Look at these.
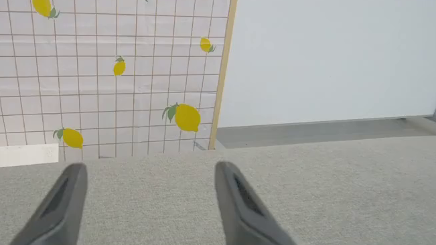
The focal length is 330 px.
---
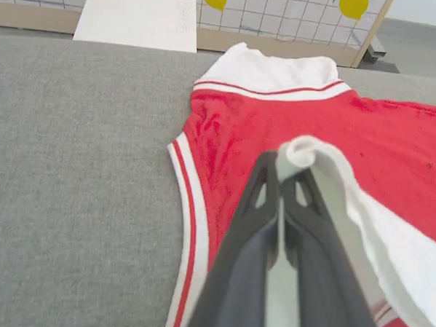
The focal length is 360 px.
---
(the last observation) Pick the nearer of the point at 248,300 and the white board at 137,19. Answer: point at 248,300
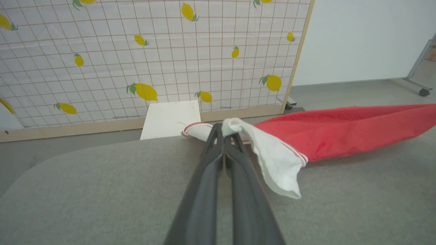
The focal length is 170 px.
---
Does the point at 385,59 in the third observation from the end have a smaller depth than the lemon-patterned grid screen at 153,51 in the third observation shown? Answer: no
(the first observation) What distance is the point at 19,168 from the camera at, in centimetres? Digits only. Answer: 35.3
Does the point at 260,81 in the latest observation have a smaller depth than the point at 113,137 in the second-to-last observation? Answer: no
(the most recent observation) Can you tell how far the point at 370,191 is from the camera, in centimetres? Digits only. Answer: 19.7
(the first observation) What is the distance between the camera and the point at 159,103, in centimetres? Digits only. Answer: 93.3
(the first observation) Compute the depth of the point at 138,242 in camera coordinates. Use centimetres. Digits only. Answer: 26.1
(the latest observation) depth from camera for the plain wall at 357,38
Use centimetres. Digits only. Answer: 95.2
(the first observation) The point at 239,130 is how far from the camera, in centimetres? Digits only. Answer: 132.5
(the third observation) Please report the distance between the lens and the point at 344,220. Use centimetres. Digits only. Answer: 17.0
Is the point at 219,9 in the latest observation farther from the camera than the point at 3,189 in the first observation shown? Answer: yes
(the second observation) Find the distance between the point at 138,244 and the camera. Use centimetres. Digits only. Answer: 23.2
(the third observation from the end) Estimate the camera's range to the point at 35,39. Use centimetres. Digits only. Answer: 72.5
